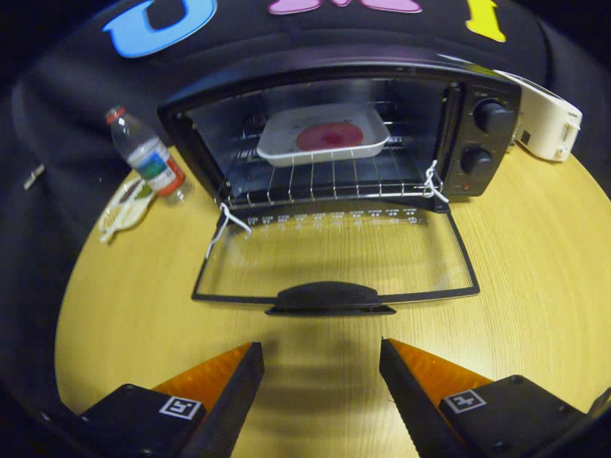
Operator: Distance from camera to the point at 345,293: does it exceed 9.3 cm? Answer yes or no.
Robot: Yes
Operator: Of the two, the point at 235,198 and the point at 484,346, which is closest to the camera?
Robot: The point at 484,346
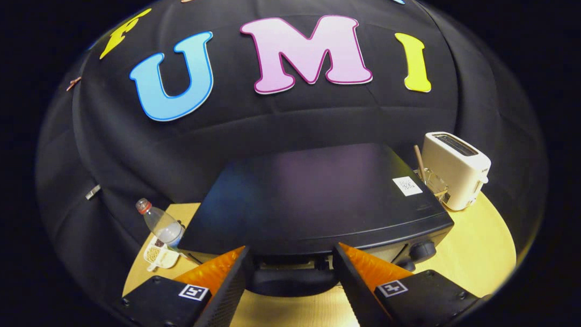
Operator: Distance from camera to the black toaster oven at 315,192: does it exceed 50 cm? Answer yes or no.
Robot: No
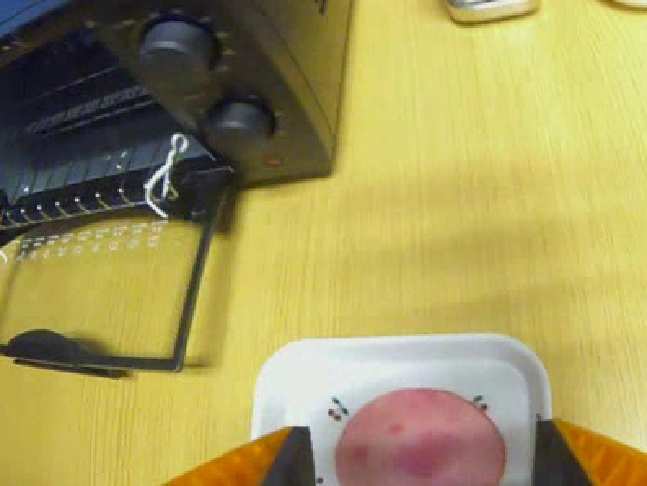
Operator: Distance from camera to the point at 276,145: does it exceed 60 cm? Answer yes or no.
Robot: No
